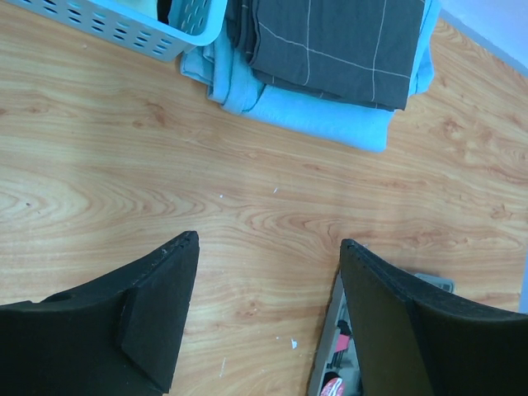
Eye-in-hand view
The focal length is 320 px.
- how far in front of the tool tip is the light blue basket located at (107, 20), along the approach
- 15.1 cm
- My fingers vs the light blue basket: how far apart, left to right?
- 11.3 cm to the left
